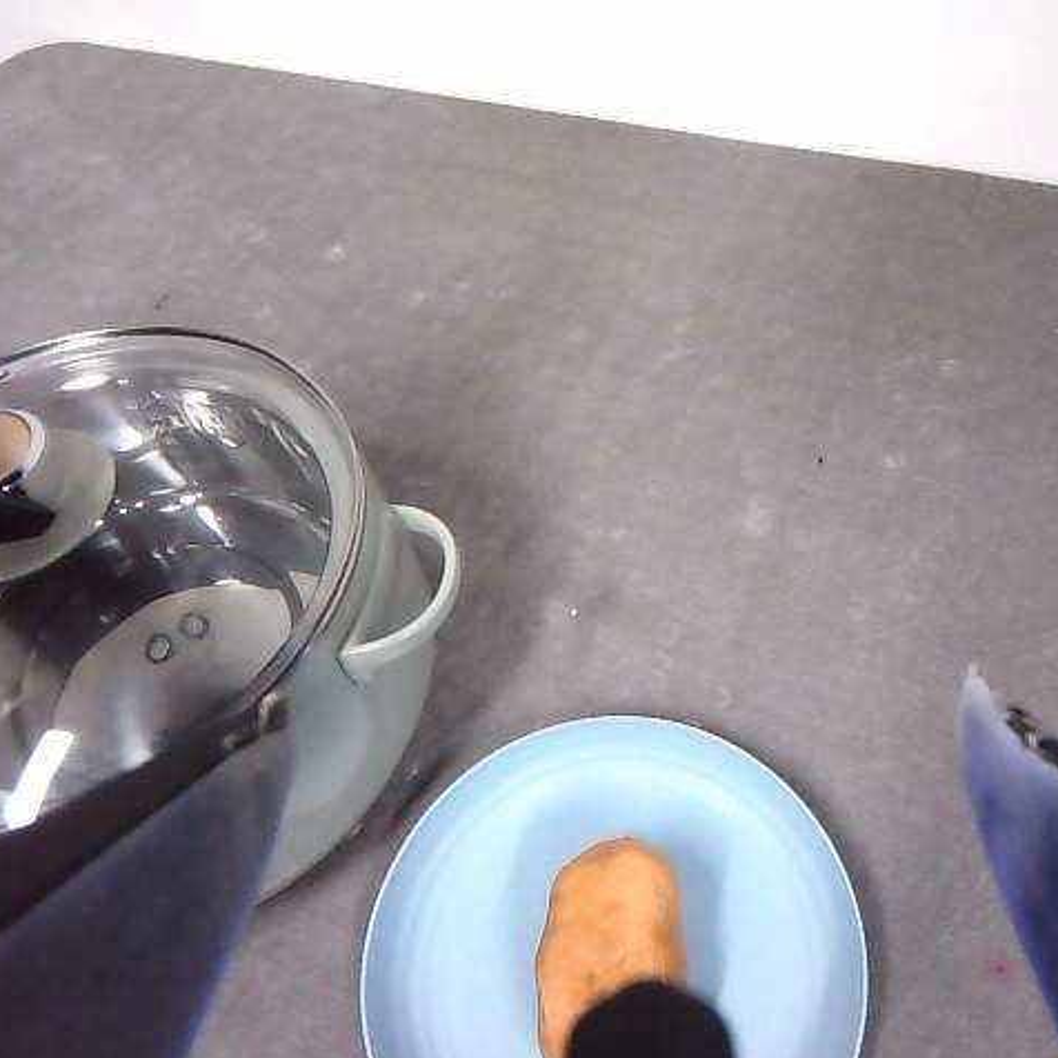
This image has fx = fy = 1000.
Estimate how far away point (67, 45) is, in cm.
89.9
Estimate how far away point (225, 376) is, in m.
0.445
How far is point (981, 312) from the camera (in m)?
0.632
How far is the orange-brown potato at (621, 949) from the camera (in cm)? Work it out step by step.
Actual size ≈ 5.4 cm
Endpoints: (539, 955), (683, 946)
Apparent size = √((683 - 539)² + (955 - 946)²) = 144 px
Depth = focal length · actual size / apparent size = 1000 · 5.4 / 144 = 37.5 cm
